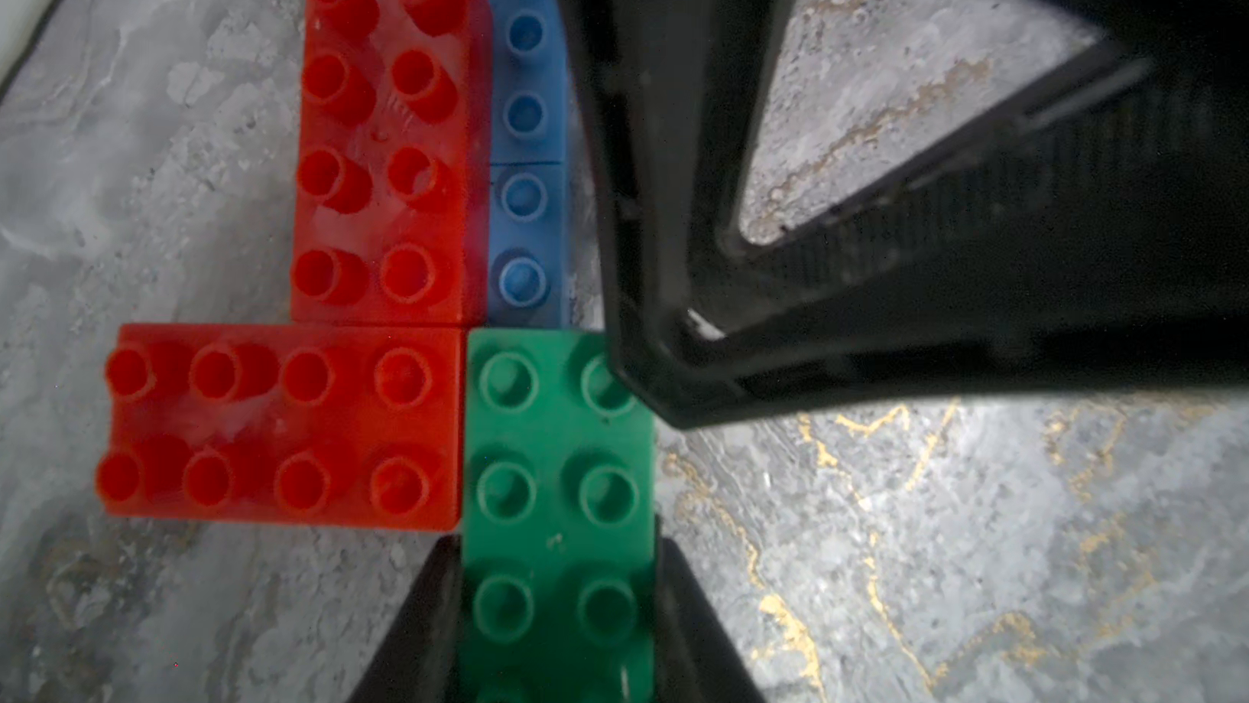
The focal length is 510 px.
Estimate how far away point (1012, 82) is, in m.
0.116
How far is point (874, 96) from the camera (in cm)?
11.8
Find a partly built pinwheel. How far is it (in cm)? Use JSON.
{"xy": [391, 290], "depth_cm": 8.9}
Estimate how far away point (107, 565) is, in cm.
12.6
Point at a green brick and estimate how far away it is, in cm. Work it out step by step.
Location: (556, 450)
Endpoints: (461, 545), (655, 546)
Span in pixels = √((655 − 461)² + (546 − 545)²) = 194 px
Physical span ≈ 3.2 cm
Distance from the camera = focal length × physical span ÷ span in pixels = 510 × 3.2 ÷ 194 = 8.4 cm
